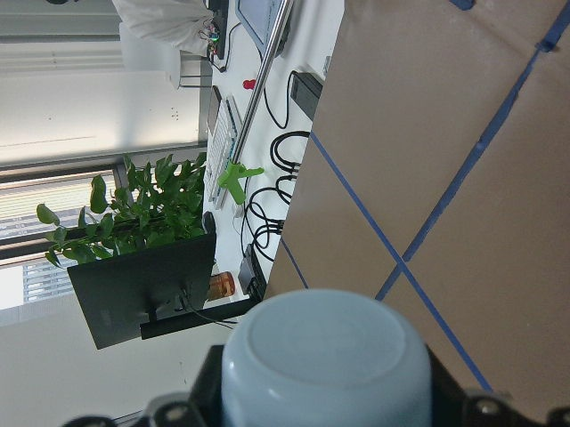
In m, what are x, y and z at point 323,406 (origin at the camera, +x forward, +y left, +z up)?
(0.095, -0.008, -0.044)

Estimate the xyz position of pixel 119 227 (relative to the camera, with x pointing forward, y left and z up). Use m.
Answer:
(2.889, 1.165, -0.096)

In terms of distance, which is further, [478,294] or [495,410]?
[478,294]

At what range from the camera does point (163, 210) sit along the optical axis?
9.710 ft

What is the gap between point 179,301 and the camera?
1120mm

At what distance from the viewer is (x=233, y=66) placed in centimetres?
104.1

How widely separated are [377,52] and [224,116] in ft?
2.380

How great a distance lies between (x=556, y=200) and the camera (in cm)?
29.2

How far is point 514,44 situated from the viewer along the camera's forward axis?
298 millimetres

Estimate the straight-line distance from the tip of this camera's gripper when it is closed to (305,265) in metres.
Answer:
0.538

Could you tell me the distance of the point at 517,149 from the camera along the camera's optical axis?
311 mm

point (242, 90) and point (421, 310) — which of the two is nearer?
point (421, 310)

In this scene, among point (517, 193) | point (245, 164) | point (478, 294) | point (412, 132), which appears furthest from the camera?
point (245, 164)

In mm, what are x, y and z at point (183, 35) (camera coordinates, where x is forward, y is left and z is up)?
(1400, 351, 604)

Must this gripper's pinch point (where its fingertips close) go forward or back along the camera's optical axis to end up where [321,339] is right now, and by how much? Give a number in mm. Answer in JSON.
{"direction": "back", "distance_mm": 45}

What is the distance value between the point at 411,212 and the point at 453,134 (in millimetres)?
97

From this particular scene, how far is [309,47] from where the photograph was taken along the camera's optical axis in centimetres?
70.2

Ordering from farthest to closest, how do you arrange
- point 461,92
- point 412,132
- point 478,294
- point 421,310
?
point 421,310 > point 412,132 > point 478,294 > point 461,92

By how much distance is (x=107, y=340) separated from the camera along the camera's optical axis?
1142 mm

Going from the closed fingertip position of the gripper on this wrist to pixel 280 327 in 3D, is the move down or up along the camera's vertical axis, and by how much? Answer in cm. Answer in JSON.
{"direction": "up", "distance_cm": 2.4}

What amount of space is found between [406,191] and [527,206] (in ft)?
0.440

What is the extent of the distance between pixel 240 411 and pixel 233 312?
41.46 inches

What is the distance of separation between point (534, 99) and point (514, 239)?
0.108m

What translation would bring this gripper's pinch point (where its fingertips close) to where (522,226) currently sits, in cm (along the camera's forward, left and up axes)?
(15.9, -17.0, 4.8)

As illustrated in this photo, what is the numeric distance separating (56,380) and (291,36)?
7.423 ft

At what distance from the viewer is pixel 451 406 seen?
114mm

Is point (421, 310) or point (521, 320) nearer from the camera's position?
point (521, 320)
